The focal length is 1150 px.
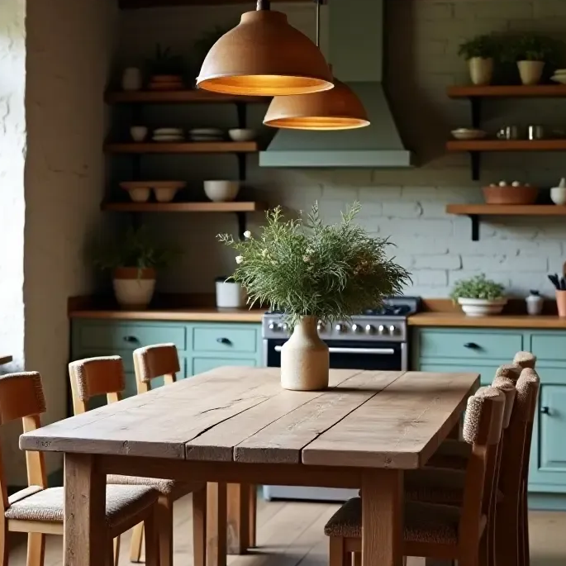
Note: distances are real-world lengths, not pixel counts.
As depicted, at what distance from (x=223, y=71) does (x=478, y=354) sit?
2930 mm

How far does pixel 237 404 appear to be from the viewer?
3888 millimetres

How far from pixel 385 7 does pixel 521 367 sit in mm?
2849

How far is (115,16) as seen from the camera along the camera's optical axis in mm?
6790

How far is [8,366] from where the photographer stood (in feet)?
18.6

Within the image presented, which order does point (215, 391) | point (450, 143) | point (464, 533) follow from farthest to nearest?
1. point (450, 143)
2. point (215, 391)
3. point (464, 533)

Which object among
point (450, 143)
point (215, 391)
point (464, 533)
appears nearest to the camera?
point (464, 533)

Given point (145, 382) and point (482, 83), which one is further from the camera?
point (482, 83)

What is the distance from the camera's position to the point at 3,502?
3.68 metres

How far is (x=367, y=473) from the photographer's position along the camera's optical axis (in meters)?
3.11

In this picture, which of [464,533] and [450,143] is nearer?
[464,533]

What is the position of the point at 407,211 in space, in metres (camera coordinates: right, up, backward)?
(0.71, 0.40, -6.52)

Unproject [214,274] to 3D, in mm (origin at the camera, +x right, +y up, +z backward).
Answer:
(-404, 48, -6834)

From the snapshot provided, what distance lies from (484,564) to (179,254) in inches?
141

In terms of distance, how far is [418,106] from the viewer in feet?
21.2

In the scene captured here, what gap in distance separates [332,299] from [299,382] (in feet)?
1.30

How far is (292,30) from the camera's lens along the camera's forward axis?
3340 millimetres

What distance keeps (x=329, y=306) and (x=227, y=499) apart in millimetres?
1313

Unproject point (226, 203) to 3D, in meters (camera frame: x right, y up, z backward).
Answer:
(-0.31, 0.44, -6.41)

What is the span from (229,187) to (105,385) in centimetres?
240

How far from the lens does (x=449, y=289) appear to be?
646 cm

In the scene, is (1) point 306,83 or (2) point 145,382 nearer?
(1) point 306,83

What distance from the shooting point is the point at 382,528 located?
3110 millimetres
